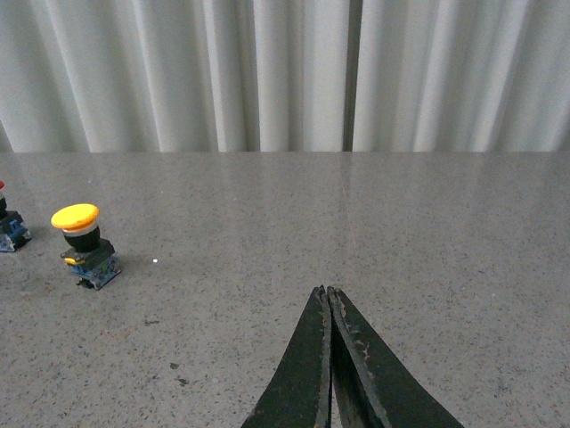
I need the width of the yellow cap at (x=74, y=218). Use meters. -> approximately 0.036 m
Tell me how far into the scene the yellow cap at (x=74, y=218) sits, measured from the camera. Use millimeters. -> approximately 307 mm
